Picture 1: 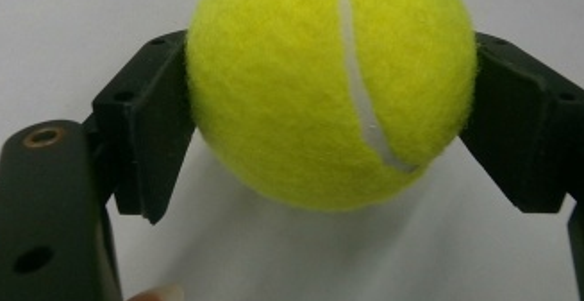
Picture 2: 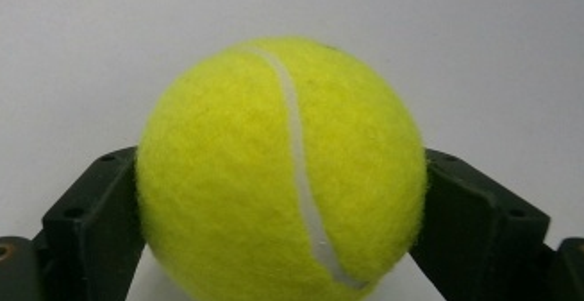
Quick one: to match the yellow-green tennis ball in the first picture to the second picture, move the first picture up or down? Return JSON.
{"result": "down"}
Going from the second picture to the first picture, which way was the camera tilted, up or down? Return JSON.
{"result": "down"}
